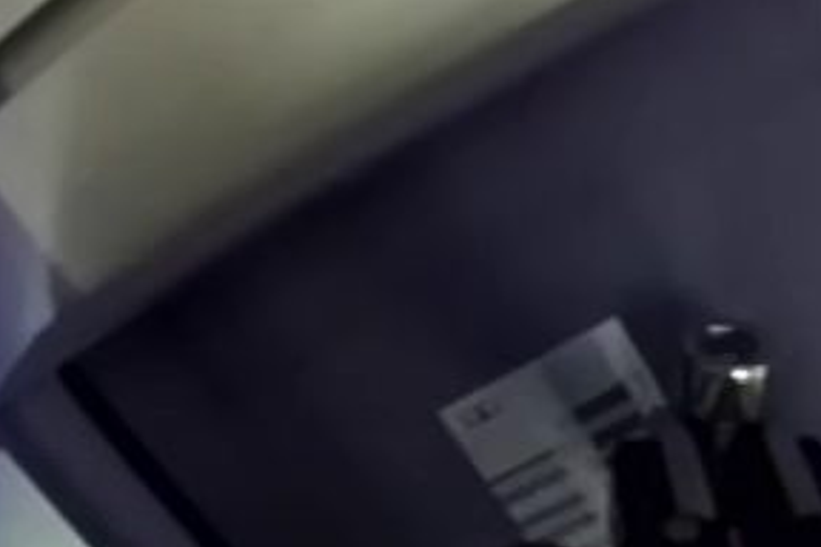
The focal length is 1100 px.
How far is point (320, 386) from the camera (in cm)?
18.9
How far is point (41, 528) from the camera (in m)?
0.209
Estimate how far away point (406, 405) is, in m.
0.191
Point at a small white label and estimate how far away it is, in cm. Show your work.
Position in the image: (540, 423)
Edges: (499, 497), (662, 399)
Apparent size = √((662 - 499)² + (497 - 399)²) = 190 px
Real size ≈ 3.5 cm
Depth = focal length · real size / apparent size = 1100 · 3.5 / 190 = 20.3 cm
